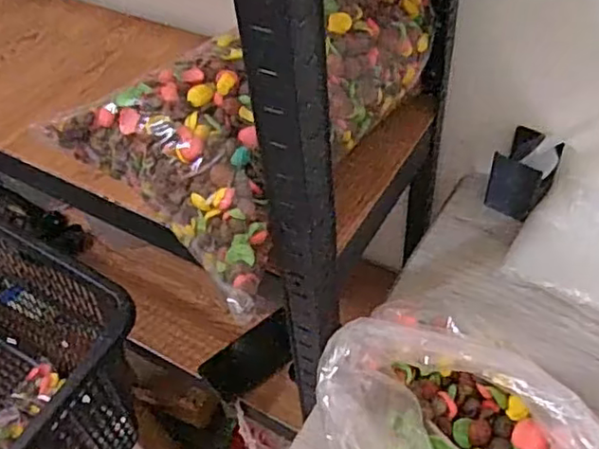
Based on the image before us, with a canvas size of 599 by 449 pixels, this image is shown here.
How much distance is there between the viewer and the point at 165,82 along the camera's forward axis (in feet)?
1.67

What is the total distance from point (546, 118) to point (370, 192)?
219 mm

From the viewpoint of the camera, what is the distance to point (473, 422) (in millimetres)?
442

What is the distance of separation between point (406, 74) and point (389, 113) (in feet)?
0.14

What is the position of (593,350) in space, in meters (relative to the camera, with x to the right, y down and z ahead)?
(0.278, 0.120, 0.588)

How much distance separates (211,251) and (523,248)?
0.34 m

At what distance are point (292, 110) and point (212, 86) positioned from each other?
0.13 meters

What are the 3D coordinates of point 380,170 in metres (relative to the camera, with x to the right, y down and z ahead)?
(0.082, -0.056, 0.631)

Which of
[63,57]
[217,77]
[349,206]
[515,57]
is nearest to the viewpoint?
[217,77]

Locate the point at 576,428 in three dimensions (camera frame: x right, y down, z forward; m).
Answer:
(0.150, 0.111, 0.336)

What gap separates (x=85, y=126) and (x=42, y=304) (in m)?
0.60

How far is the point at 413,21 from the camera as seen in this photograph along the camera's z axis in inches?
23.71

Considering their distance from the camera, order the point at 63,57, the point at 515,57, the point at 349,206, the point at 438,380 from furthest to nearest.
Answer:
the point at 63,57
the point at 515,57
the point at 349,206
the point at 438,380

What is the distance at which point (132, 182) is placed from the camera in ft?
1.78

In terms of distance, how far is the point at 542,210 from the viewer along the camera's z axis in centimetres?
67.9

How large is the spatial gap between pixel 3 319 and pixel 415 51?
0.79 meters

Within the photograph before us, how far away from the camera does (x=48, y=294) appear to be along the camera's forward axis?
1.02 m

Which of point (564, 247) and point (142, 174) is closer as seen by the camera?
point (142, 174)

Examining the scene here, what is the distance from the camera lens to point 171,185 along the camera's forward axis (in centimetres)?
50.1

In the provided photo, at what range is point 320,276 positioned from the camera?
55.3cm

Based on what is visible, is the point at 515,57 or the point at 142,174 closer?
the point at 142,174

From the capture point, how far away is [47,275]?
3.369ft

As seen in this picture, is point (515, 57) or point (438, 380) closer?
point (438, 380)
